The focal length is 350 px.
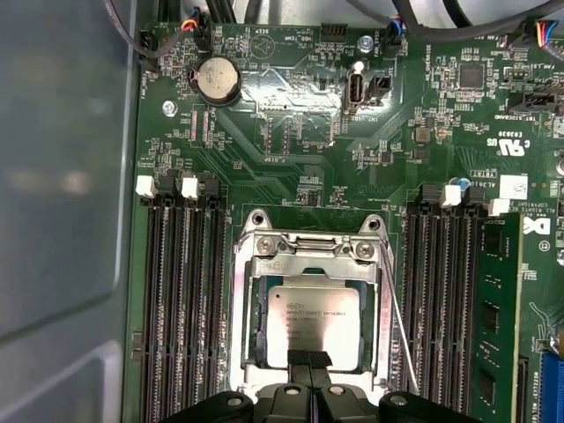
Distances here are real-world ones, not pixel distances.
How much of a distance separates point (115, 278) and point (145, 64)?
0.336 ft

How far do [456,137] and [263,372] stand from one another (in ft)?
0.466

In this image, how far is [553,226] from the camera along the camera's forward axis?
0.165 metres

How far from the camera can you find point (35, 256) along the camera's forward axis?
11.2cm

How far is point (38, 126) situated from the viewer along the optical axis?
11.1 cm

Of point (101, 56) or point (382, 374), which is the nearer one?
point (101, 56)

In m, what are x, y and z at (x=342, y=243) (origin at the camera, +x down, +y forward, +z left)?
(0.013, 0.163, -0.029)

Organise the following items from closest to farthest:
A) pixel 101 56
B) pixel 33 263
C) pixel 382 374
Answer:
pixel 33 263 → pixel 101 56 → pixel 382 374

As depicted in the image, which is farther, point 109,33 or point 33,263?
point 109,33

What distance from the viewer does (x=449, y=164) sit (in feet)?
0.549

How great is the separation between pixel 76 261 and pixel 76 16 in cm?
9.1

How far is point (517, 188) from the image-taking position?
0.545 feet

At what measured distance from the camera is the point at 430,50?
0.168 m

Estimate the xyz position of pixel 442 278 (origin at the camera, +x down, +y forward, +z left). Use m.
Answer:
(0.029, 0.164, -0.076)

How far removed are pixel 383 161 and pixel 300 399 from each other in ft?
0.368

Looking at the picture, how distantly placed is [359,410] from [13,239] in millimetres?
111

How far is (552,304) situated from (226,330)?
0.156m

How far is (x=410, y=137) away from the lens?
0.168 metres

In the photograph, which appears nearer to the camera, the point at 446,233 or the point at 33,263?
the point at 33,263

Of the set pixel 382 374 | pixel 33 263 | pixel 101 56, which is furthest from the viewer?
pixel 382 374

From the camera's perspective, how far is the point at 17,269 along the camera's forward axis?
0.105 m

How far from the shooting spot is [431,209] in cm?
15.4

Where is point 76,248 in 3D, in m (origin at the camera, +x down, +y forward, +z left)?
(0.012, 0.133, 0.079)
